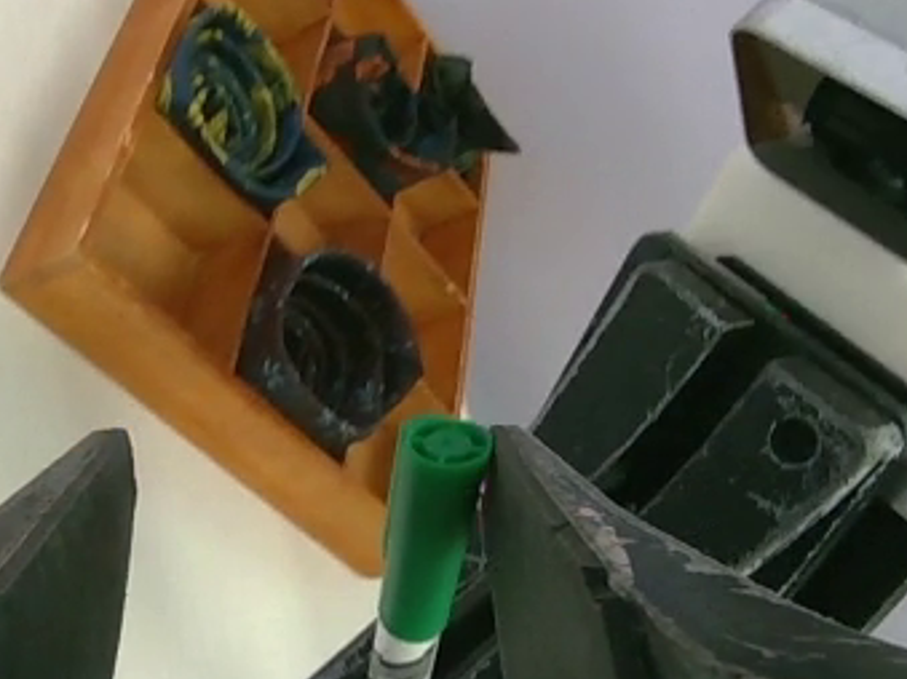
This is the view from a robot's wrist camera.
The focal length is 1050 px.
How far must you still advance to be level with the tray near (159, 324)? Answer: 18.0 centimeters
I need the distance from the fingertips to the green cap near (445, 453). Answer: 2.3 centimeters
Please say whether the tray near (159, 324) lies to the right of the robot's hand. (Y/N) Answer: N
